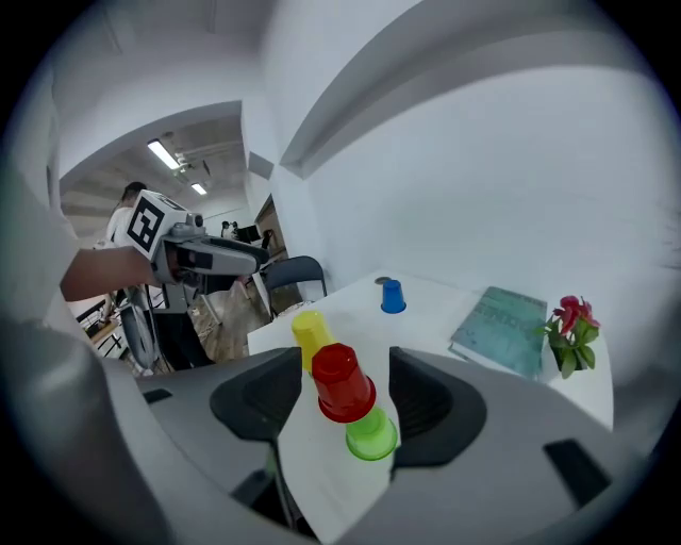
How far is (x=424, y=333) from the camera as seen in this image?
33.7cm

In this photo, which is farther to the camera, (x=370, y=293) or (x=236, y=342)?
(x=236, y=342)

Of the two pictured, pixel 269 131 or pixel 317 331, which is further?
pixel 269 131

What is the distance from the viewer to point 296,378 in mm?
85

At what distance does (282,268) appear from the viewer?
1141 millimetres

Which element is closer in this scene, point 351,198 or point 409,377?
point 409,377

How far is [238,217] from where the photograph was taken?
4.901 meters

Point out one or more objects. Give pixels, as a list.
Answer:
- desk [325,483]

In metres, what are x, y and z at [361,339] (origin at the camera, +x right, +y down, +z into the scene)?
(0.038, 0.164, 0.370)

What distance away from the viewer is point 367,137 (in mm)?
516

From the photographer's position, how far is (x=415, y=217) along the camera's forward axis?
0.508m

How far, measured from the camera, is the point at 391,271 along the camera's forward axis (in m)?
0.683

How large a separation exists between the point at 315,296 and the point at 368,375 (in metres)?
1.168

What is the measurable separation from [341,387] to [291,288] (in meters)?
2.646

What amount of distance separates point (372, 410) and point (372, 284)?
47.6 centimetres

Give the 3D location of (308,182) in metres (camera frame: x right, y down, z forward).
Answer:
(-0.268, -0.632, 1.053)

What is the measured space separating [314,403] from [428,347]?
0.249m

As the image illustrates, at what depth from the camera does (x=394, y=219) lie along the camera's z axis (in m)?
0.587
